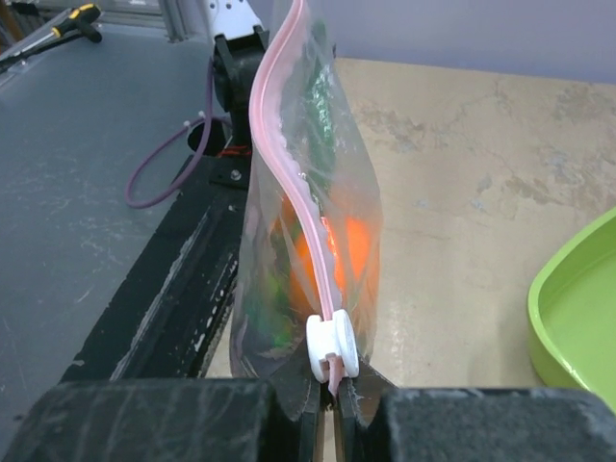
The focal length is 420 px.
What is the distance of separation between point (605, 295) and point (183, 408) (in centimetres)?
50.3

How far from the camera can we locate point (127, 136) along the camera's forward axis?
628 mm

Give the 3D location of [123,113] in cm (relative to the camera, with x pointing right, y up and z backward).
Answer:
(-28.4, 18.2, -66.4)

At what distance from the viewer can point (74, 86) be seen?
28.48 inches

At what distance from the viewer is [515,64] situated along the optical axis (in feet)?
2.318

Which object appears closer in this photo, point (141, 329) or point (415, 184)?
point (141, 329)

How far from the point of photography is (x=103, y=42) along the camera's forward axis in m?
0.817

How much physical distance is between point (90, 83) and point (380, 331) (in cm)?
64.2

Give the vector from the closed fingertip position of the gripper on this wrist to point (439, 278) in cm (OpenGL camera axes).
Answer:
(13.6, -1.4, -30.1)

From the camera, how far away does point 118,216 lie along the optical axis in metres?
0.526

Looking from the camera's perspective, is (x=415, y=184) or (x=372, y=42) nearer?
(x=415, y=184)

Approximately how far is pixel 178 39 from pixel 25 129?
1.039ft

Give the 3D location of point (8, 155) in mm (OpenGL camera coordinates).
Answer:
(-422, 106, -614)

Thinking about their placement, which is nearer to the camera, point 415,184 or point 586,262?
point 586,262

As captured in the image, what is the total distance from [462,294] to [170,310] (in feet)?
1.003

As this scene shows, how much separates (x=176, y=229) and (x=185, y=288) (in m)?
0.084

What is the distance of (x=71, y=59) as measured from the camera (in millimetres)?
782

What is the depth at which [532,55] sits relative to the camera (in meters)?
0.688

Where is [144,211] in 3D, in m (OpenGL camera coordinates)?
(-0.200, 0.024, -0.528)

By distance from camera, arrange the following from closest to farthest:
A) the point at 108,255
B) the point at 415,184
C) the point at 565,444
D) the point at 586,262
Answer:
the point at 565,444
the point at 586,262
the point at 108,255
the point at 415,184

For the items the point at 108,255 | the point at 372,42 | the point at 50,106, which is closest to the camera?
the point at 108,255

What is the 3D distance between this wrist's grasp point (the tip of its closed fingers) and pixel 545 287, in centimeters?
29.0

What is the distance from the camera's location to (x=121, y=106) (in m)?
0.678

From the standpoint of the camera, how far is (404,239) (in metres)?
0.484

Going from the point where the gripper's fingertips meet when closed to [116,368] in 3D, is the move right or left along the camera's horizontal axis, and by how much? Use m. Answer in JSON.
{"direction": "left", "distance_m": 0.186}

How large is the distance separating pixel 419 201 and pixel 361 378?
0.452m

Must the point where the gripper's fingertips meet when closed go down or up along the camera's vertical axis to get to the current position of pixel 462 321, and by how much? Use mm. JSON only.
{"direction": "down", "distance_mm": 54}
